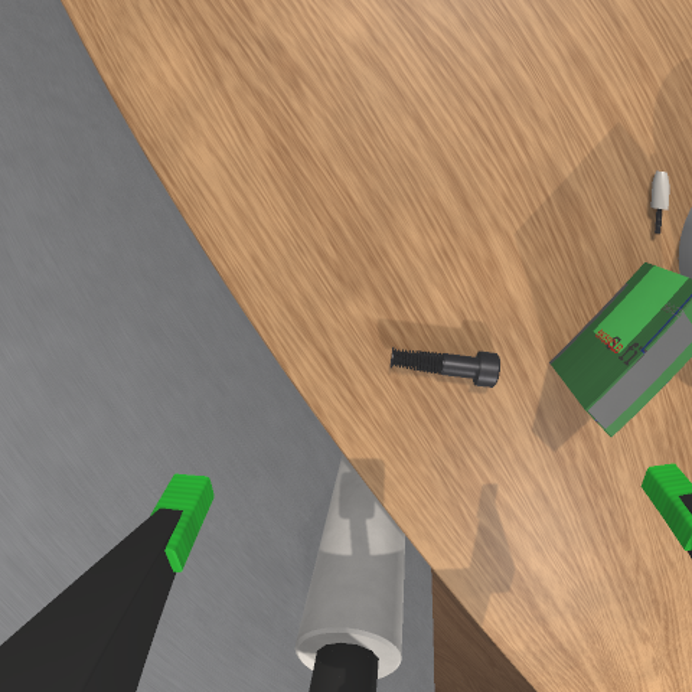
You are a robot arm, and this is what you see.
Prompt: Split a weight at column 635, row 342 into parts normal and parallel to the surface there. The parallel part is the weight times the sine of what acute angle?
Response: 90 deg

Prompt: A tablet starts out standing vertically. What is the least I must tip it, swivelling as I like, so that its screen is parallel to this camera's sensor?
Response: 70 deg

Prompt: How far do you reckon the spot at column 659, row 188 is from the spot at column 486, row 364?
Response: 5 inches

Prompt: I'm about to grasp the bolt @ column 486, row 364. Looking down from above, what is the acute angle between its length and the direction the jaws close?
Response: 6 deg

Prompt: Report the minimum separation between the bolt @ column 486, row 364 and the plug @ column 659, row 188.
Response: 4 inches

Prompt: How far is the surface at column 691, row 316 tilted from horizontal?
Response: 1 deg

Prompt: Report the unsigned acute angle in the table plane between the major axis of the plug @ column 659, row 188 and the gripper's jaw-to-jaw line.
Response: 90 deg

